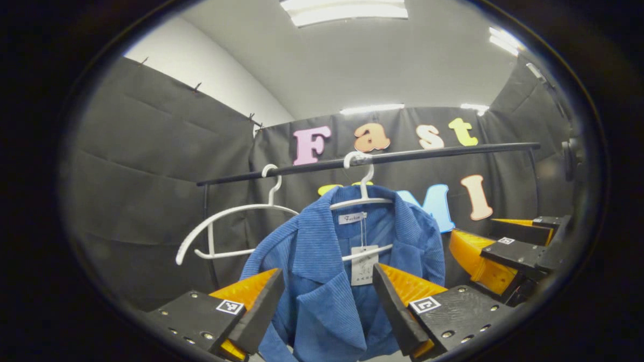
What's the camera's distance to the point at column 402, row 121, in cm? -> 105.3 centimetres
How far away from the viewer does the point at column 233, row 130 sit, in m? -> 1.169 metres
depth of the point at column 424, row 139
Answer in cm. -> 91.6 centimetres
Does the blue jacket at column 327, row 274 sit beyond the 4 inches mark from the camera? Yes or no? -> Yes
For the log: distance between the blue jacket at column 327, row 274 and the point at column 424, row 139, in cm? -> 105.8 centimetres
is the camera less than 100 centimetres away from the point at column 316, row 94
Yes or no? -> No
